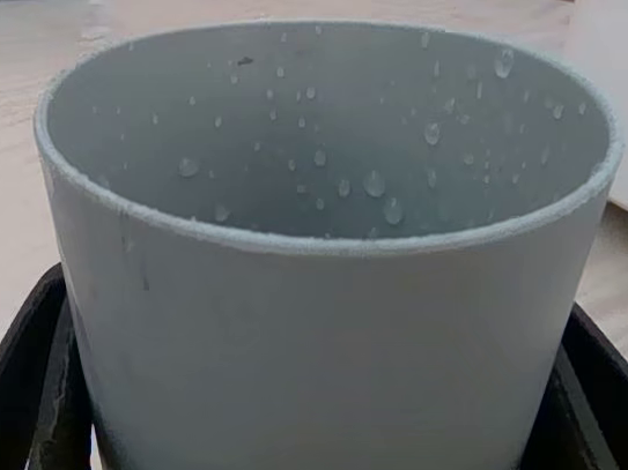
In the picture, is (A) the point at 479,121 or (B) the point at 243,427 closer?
(B) the point at 243,427

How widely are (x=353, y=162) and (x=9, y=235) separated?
179 mm

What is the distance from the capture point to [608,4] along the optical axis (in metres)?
0.29

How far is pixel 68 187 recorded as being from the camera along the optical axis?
0.256ft

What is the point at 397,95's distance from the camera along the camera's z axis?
0.13 metres

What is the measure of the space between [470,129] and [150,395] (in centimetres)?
7.0

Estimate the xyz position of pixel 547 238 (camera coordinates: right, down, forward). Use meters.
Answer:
(0.023, 0.001, 0.078)

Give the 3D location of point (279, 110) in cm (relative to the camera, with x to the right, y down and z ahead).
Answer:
(-0.7, -2.2, 13.7)

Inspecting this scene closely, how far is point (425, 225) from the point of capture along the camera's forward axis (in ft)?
0.45

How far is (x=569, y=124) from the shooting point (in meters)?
0.11

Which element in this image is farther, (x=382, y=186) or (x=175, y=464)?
(x=382, y=186)

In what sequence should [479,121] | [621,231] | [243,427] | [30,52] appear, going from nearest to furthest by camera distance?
[243,427] < [479,121] < [621,231] < [30,52]

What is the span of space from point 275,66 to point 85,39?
424 millimetres

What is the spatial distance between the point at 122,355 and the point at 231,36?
6.6 centimetres

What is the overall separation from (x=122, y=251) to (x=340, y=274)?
0.89 inches

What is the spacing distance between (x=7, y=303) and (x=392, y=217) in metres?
0.15

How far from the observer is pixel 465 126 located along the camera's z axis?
5.00 inches

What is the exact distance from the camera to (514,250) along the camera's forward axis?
0.08m

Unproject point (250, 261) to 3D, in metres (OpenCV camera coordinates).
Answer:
(-0.006, 0.003, 0.070)

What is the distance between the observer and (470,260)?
7.3 cm

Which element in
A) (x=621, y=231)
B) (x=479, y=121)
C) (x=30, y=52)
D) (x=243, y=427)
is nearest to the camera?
(x=243, y=427)

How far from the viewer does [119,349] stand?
8.4 cm

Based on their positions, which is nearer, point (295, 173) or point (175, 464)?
point (175, 464)
